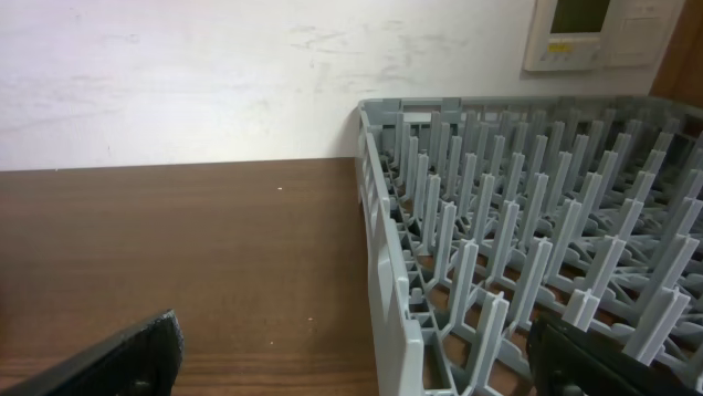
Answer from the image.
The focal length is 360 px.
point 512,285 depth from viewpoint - 32.9 cm.
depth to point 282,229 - 43.8 cm.
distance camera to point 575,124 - 55.1 cm.
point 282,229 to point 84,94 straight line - 39.6 cm.
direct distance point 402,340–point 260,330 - 16.8 cm.
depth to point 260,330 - 30.6 cm.
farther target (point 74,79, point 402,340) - Point 74,79.
